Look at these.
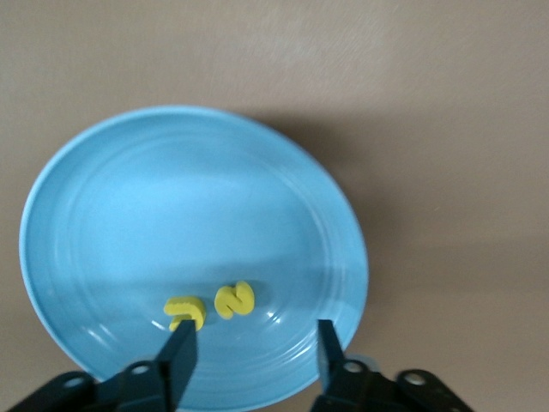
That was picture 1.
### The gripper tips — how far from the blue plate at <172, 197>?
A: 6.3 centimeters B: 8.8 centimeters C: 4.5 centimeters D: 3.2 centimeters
B

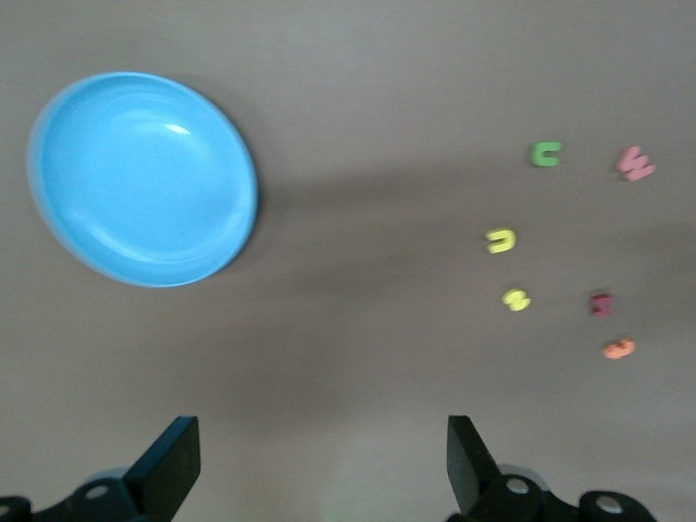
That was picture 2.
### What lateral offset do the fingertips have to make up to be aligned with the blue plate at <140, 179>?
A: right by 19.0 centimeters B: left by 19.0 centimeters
B

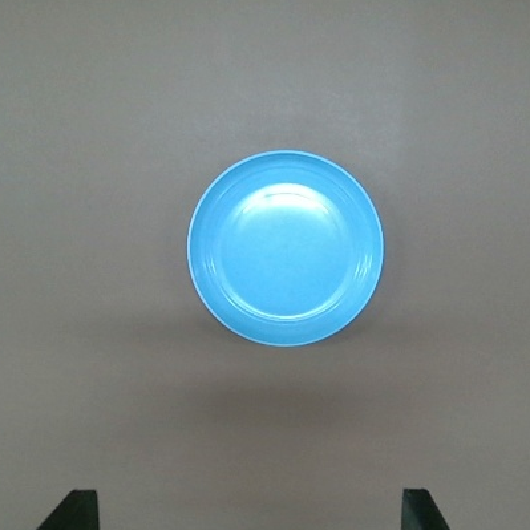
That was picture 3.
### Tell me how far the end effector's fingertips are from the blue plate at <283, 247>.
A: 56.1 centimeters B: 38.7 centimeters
B

